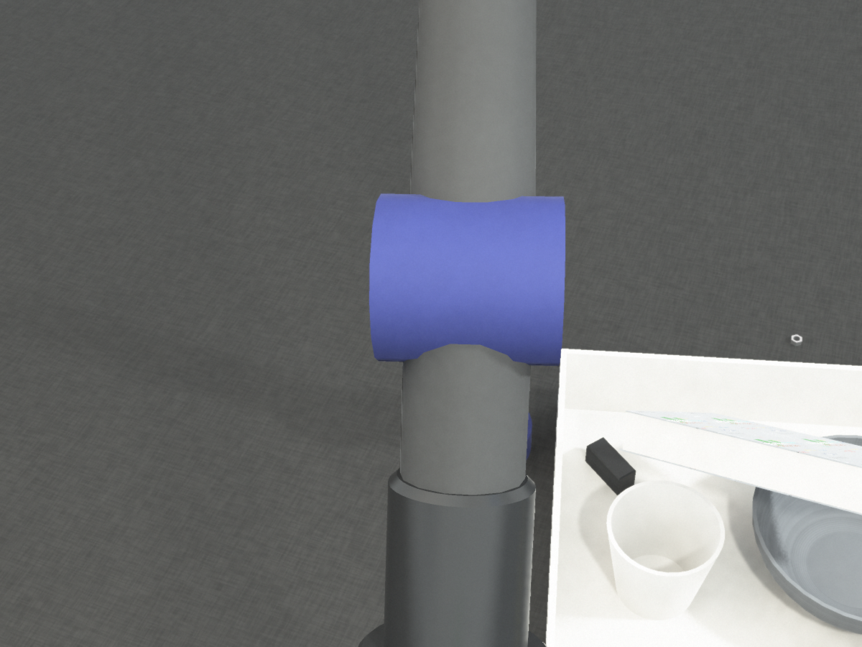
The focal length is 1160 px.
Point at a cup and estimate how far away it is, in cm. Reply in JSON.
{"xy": [663, 544], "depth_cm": 92.5}
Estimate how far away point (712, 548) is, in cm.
86.7
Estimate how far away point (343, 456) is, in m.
1.025
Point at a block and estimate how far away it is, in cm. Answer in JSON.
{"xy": [610, 466], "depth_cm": 97.5}
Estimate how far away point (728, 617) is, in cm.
89.6
